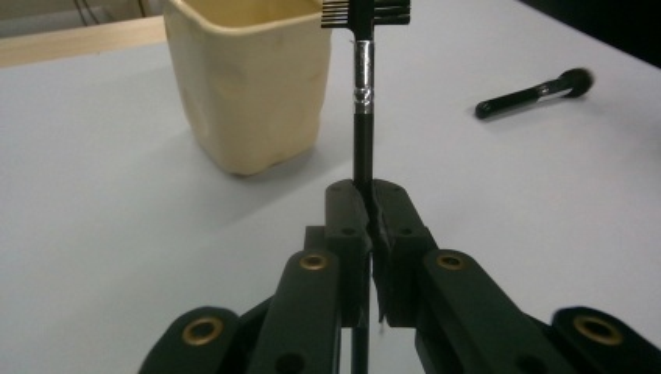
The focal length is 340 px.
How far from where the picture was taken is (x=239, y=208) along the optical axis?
0.23 meters

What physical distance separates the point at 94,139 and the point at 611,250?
38.9 centimetres

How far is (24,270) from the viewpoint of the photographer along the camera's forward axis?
18.2 centimetres

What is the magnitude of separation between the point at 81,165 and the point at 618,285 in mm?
374

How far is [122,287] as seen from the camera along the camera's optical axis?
183 millimetres

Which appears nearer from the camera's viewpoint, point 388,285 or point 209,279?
point 388,285

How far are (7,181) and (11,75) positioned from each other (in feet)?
0.40

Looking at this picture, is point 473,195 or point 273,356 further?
point 473,195

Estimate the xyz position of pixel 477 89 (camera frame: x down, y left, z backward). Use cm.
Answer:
(-10.5, -15.7, -36.2)

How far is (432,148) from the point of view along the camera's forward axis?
0.29m

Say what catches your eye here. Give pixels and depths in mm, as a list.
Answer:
- thin comb brush [362,86]: 83 mm

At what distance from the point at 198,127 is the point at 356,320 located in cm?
19.0

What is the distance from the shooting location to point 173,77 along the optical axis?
0.999ft

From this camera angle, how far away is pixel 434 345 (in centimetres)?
7.0

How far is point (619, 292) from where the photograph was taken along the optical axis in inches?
8.83

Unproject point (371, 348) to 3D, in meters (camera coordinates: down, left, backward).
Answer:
(0.087, -0.022, -0.181)

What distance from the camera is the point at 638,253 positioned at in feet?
0.81
